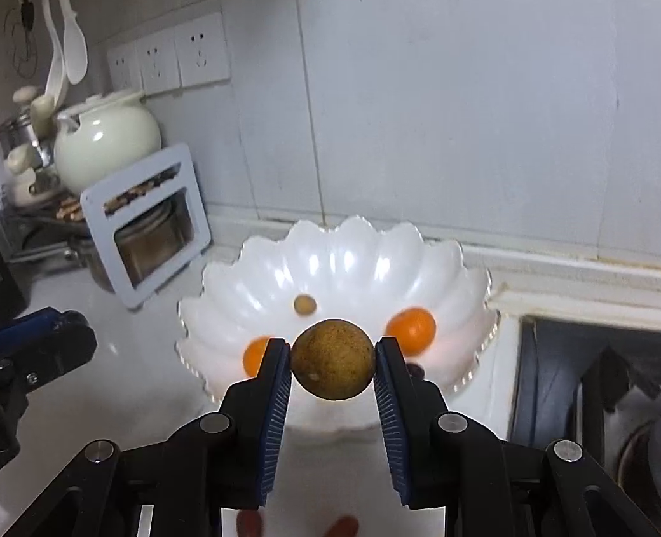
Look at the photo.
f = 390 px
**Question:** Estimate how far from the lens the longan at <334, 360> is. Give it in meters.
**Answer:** 0.113 meters

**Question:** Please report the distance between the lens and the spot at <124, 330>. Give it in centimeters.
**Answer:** 43.1 centimeters

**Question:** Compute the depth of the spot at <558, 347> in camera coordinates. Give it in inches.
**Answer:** 13.0 inches

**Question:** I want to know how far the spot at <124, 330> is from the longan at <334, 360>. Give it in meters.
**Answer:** 0.409 meters

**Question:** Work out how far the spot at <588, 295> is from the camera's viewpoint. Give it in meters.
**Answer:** 0.381 meters

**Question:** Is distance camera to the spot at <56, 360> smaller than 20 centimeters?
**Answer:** yes

